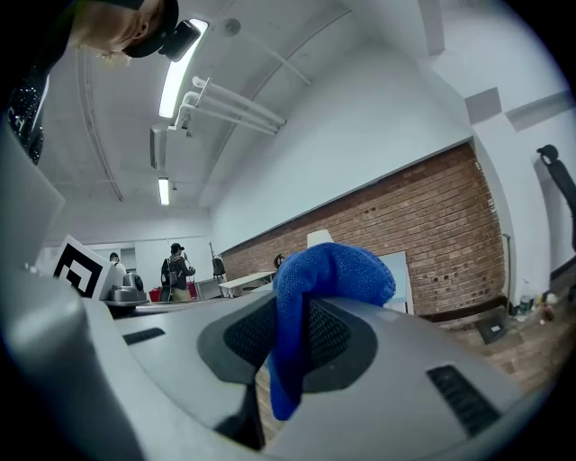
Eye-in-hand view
distance from camera to the cloth at 312,269? In m, please. Reply in plain English.

It's 0.1 m away.

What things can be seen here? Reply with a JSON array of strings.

["blue cloth", "gripper", "brick wall", "ceiling lights", "white pipes", "black and white square marker", "people", "white table"]

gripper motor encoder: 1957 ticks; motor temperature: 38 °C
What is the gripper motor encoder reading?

The gripper motor encoder reads 1957 ticks.

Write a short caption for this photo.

Gripper holding a blue cloth in a workshop

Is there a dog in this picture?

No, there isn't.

